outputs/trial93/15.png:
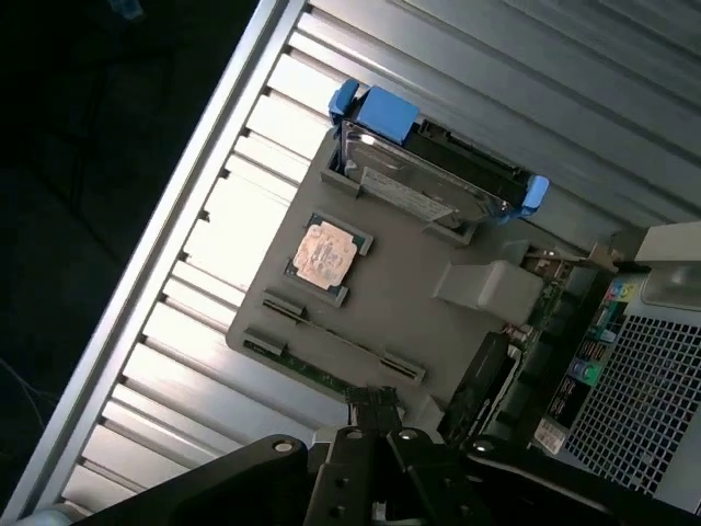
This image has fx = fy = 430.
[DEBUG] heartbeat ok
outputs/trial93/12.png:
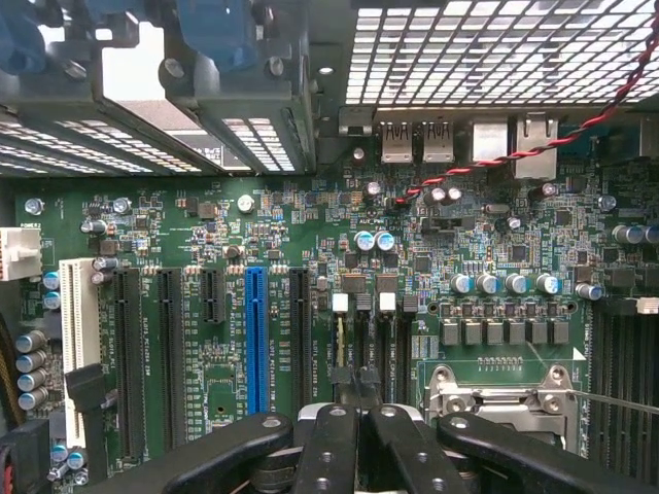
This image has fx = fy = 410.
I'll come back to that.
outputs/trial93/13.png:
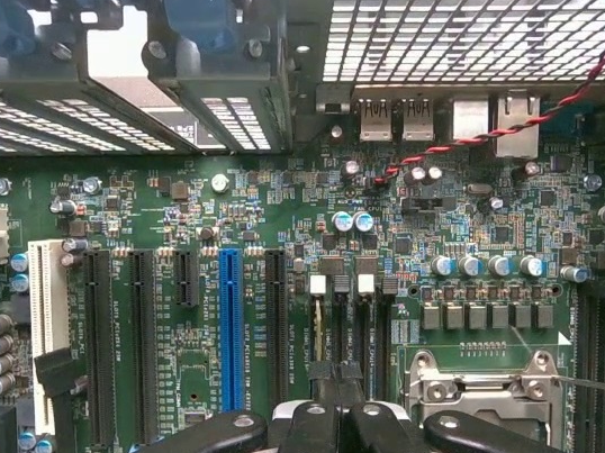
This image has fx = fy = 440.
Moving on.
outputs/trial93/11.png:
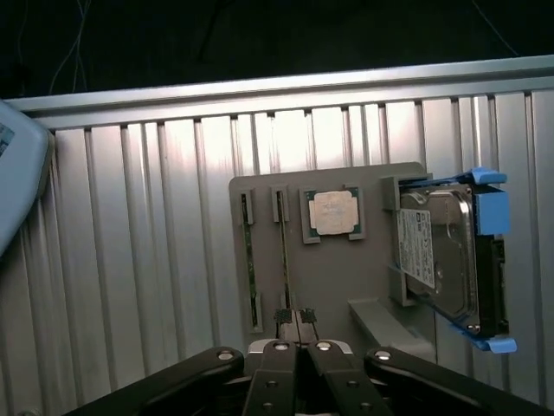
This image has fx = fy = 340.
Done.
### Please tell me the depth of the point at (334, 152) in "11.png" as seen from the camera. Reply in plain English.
36.7 centimetres, roughly.

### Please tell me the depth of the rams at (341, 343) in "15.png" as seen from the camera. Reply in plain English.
Depth: 36.3 centimetres.

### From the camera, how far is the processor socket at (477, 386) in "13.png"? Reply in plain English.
That's 20.0 centimetres.

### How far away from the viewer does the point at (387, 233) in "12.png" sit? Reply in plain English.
Close to 18.4 centimetres.

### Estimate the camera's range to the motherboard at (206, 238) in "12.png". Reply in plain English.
Estimated at 19.2 centimetres.

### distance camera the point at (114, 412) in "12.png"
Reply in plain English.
It's roughly 19.6 centimetres from the lens.

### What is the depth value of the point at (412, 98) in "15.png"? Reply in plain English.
Somewhere near 37.2 centimetres.

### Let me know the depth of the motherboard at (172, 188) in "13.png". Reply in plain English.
Somewhere near 20.2 centimetres.

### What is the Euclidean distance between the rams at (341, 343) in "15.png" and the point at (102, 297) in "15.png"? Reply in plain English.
My estimate is 103.1 centimetres.

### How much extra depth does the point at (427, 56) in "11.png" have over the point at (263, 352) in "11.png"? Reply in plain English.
Around 105.4 centimetres, I think.

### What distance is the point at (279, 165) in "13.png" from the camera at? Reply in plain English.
About 20.3 centimetres from the camera.

